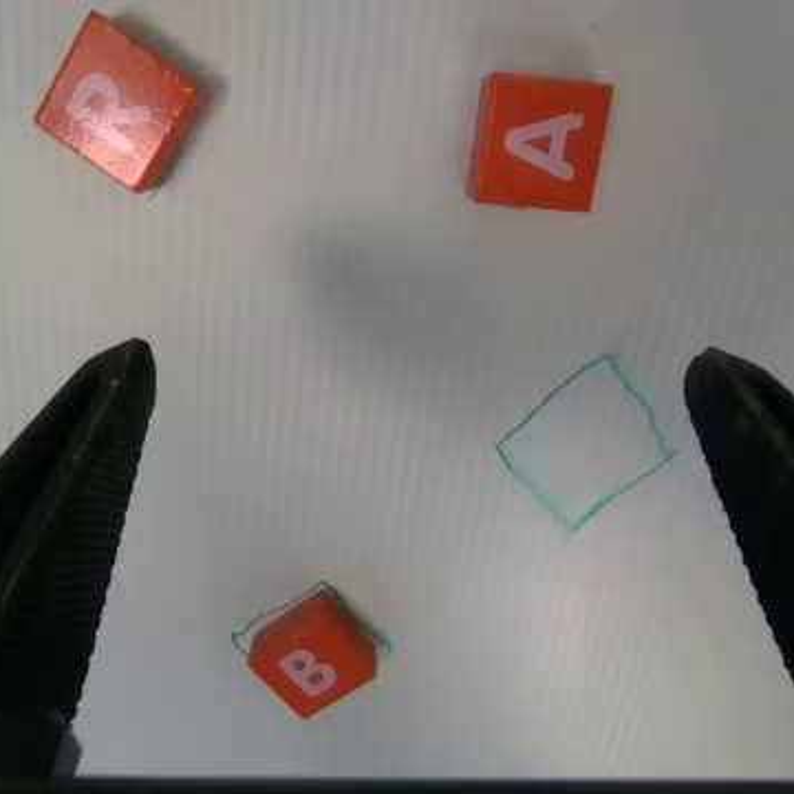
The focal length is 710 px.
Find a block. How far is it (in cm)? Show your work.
Location: (541, 124)
Endpoints: (532, 206), (548, 77)
Span in pixels = √((548 - 532)² + (206 - 77)²) = 130 px
True span ≈ 2.9 cm
Distance = focal length · true span / span in pixels = 710 · 2.9 / 130 = 15.8 cm
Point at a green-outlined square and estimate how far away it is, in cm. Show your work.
Location: (620, 400)
Endpoints: (528, 486), (645, 400)
Span in pixels = √((645 - 528)² + (486 - 400)²) = 145 px
True span ≈ 4.3 cm
Distance = focal length · true span / span in pixels = 710 · 4.3 / 145 = 21.1 cm
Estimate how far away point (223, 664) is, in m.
0.242
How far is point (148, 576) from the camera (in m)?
0.230
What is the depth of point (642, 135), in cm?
18.2
